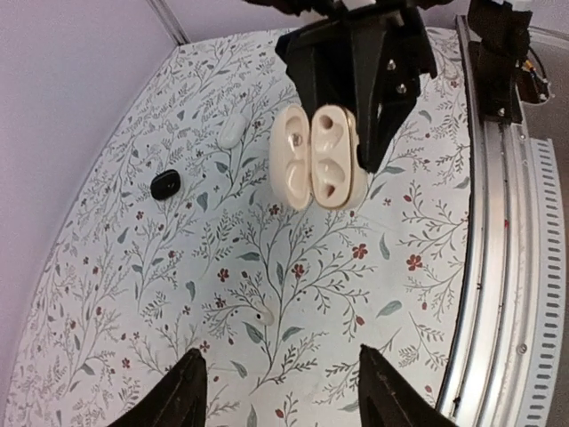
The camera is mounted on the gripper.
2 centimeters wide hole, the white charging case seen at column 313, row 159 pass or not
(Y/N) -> N
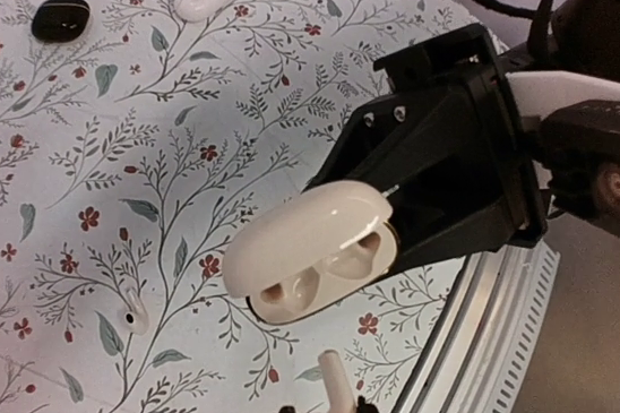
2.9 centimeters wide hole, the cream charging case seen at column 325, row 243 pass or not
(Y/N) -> N
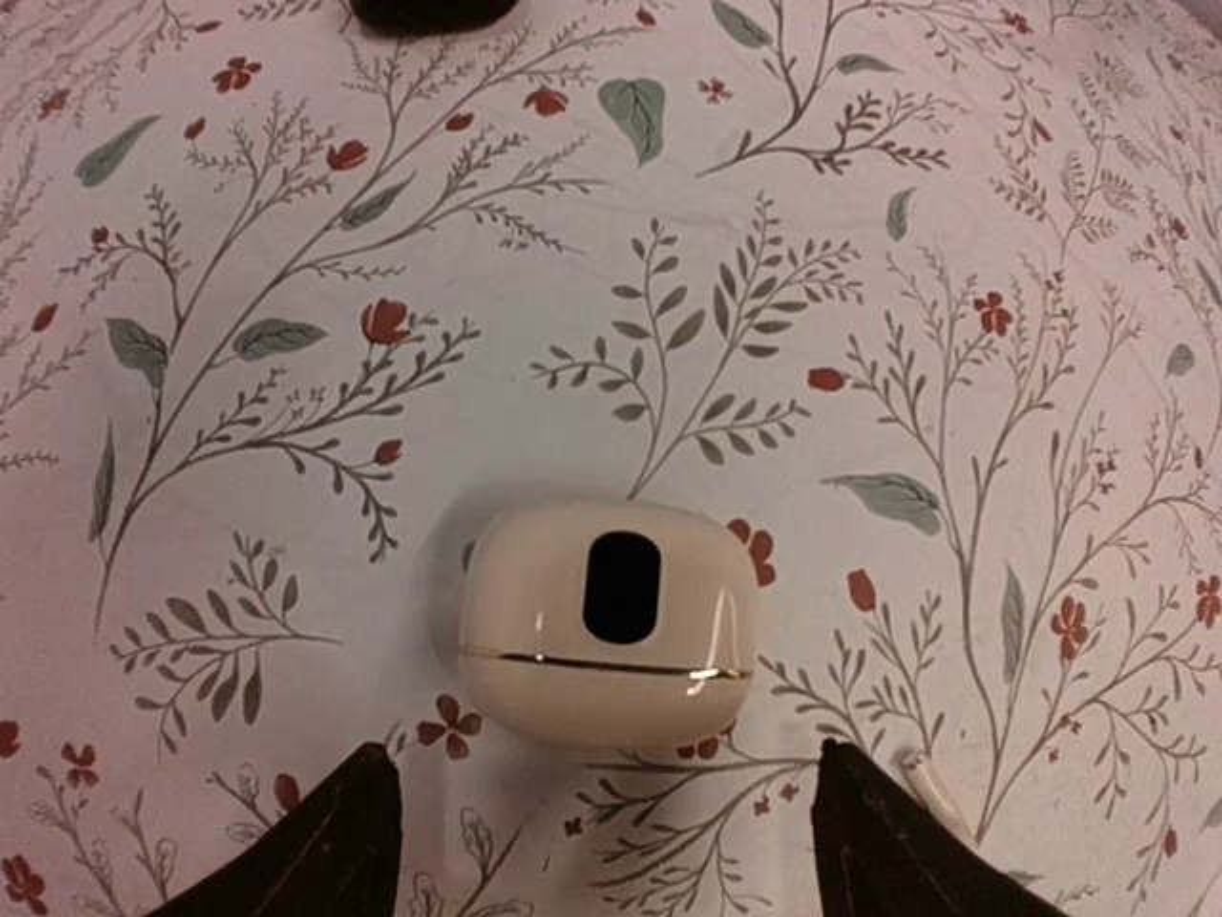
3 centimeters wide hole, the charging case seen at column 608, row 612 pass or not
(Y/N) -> N
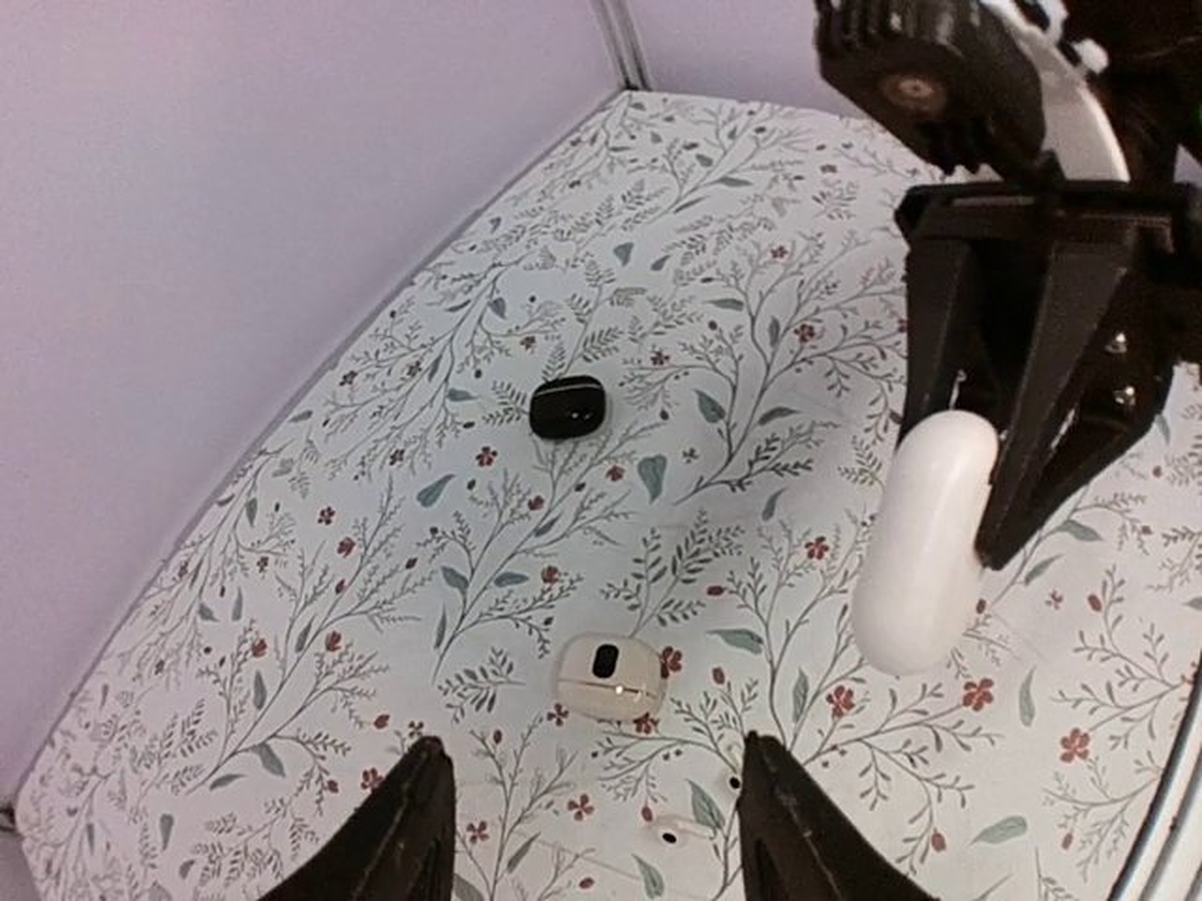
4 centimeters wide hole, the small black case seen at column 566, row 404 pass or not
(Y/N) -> N
